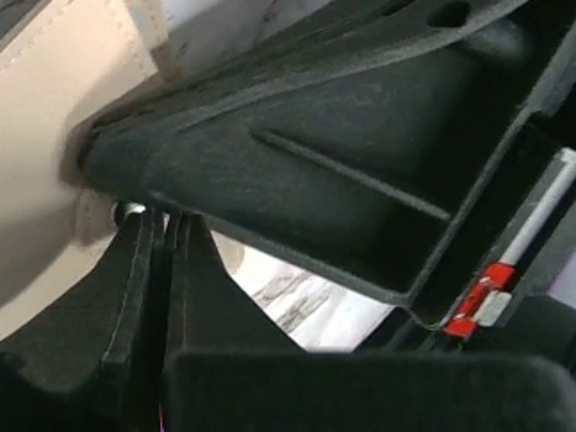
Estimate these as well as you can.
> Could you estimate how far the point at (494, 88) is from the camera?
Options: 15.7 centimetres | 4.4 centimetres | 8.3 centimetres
15.7 centimetres
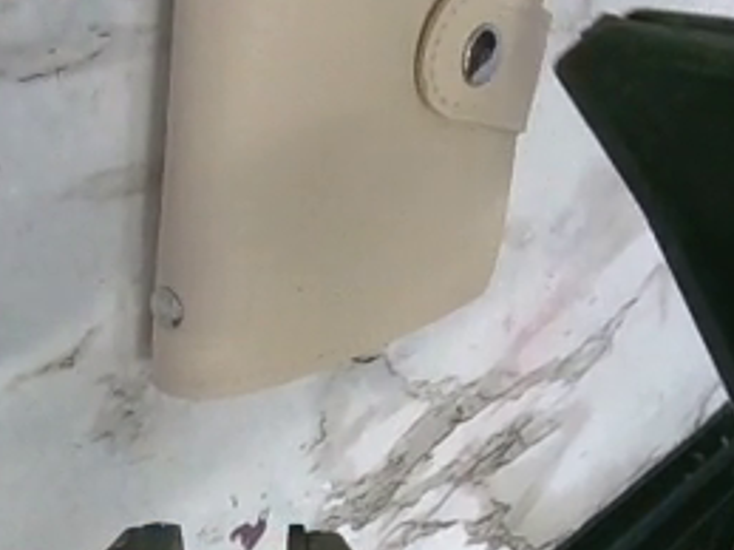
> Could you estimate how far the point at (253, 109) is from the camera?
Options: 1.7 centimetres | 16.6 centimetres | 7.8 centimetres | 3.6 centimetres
16.6 centimetres
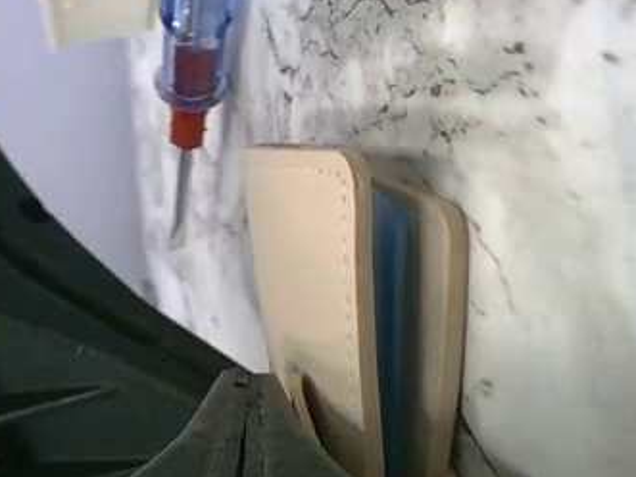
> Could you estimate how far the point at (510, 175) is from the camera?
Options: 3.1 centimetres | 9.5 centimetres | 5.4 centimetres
9.5 centimetres
